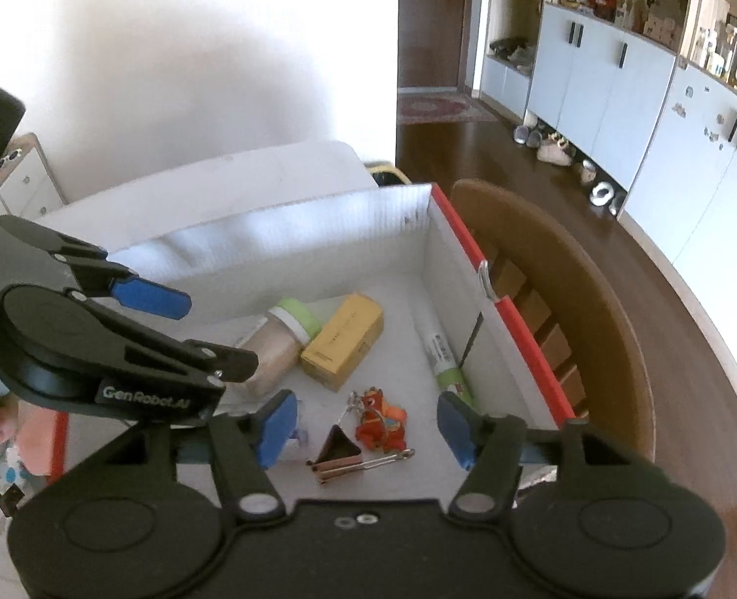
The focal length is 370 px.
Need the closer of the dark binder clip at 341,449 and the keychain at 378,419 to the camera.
dark binder clip

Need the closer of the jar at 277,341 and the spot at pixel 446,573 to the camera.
spot at pixel 446,573

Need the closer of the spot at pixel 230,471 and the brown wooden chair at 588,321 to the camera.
spot at pixel 230,471

